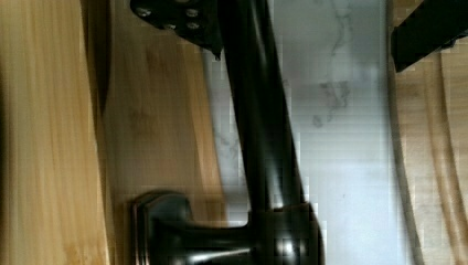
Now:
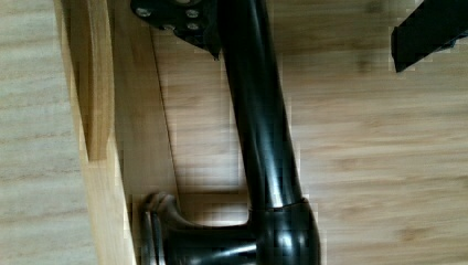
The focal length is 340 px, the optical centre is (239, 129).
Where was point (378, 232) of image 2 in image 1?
out of view
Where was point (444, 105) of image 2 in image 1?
out of view
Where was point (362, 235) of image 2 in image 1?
out of view
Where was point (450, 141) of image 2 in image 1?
out of view
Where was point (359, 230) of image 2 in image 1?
out of view
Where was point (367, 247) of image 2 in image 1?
out of view
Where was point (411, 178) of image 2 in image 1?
out of view
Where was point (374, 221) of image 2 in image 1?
out of view
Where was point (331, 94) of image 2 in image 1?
out of view
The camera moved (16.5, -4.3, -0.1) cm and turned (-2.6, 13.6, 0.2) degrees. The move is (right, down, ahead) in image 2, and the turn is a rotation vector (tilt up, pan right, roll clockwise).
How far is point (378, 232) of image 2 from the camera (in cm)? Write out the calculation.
Same point in image 1: out of view, so can't triangulate
Depth ≈ 21.0 cm
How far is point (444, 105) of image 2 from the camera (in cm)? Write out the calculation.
Same point in image 1: out of view, so can't triangulate
Depth ≈ 21.4 cm
